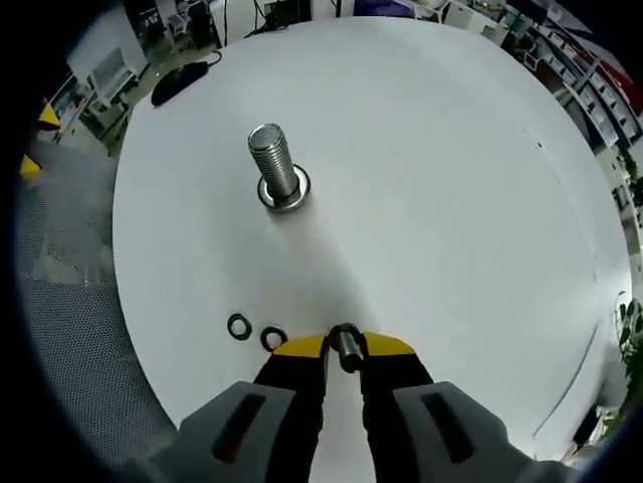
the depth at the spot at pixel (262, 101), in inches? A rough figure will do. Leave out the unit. 7
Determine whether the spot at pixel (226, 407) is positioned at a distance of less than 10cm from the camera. Yes
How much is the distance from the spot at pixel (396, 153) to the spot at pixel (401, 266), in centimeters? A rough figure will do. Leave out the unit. 10
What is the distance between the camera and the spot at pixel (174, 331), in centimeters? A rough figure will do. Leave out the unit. 13
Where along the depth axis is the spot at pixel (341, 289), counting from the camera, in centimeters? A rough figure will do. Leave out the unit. 14
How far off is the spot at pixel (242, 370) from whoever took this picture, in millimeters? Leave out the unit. 122
